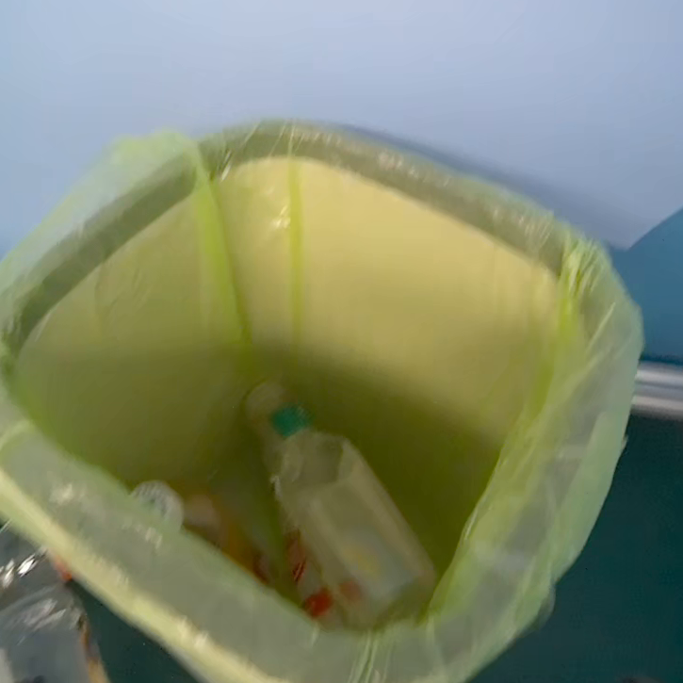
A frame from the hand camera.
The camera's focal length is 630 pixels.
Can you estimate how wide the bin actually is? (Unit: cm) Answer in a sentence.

The bin is roughly 27.2 centimeters across.

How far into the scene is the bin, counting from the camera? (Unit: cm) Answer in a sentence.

The depth at the bin is 42.0 centimeters.

